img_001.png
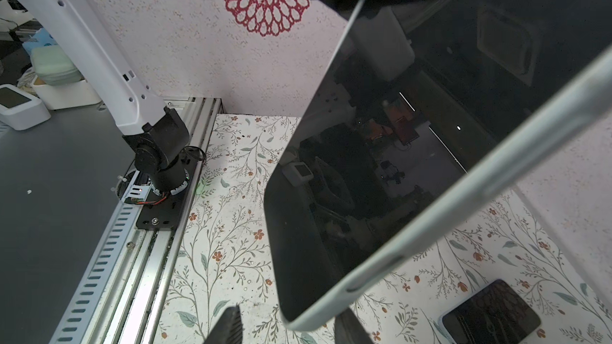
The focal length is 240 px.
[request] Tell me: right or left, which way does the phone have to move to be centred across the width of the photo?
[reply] Left.
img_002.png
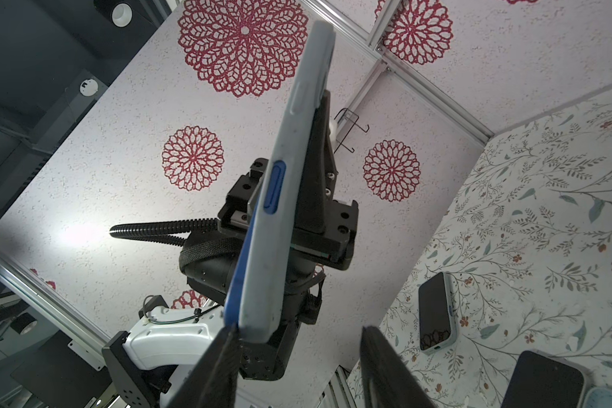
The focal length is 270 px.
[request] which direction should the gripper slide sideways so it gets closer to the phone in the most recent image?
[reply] Right.
